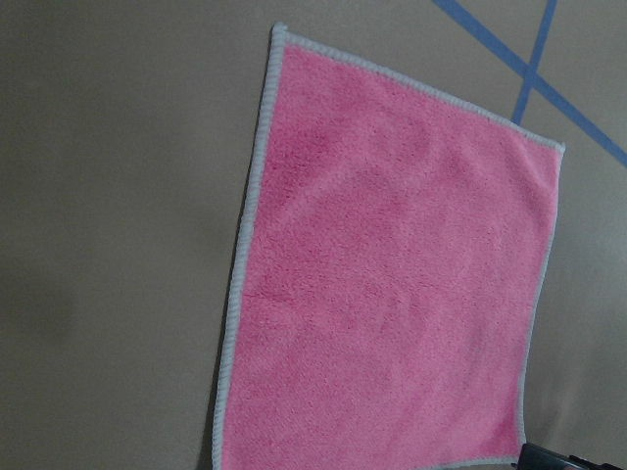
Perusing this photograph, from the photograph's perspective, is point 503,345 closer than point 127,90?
No

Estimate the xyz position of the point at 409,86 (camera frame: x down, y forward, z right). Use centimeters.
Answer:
(-8.7, 26.2, 5.5)

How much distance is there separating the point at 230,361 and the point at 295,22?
171 mm

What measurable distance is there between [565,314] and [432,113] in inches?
8.72

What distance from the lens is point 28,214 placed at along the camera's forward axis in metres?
0.178

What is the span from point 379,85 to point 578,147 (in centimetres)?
19.9

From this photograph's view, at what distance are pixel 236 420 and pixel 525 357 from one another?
23.7 cm

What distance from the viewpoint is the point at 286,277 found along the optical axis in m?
0.237

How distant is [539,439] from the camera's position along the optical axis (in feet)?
1.251

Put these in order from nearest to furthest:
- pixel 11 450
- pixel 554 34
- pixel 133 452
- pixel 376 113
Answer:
pixel 11 450 → pixel 133 452 → pixel 376 113 → pixel 554 34

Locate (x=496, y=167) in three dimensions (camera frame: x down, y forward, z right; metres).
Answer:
(-0.047, 0.307, 0.123)

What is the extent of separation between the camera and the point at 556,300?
367 mm

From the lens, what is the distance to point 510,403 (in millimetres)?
351

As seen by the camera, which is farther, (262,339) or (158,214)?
(262,339)

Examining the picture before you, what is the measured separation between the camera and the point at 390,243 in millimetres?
268

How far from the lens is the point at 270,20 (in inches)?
8.51

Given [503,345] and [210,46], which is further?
[503,345]

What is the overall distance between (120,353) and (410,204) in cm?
17.5

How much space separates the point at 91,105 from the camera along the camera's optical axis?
0.184 metres

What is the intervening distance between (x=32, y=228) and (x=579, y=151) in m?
0.369

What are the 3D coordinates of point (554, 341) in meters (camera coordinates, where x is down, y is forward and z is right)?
(0.086, 0.373, 0.198)

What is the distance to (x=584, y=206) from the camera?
368 mm

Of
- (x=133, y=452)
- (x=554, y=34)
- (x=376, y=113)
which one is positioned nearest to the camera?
(x=133, y=452)
